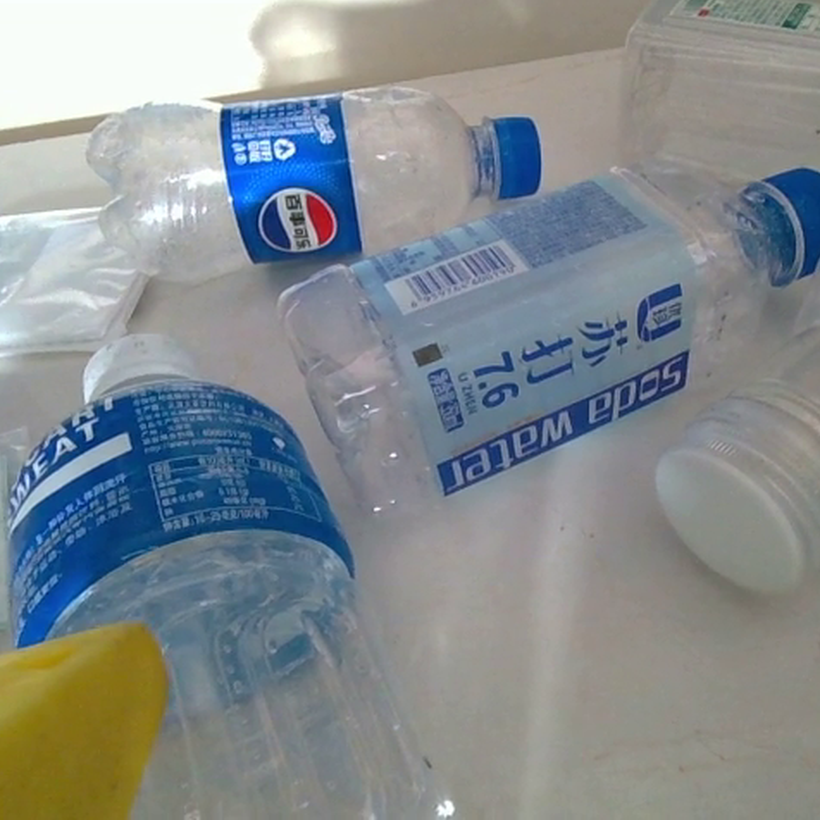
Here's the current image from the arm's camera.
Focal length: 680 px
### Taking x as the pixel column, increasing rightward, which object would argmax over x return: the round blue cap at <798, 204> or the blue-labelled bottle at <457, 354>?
the round blue cap

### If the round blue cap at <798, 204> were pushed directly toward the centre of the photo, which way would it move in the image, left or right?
left

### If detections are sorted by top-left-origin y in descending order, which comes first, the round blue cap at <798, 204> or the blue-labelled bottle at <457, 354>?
the blue-labelled bottle

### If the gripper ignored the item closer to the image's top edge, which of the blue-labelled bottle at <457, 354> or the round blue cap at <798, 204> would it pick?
the blue-labelled bottle

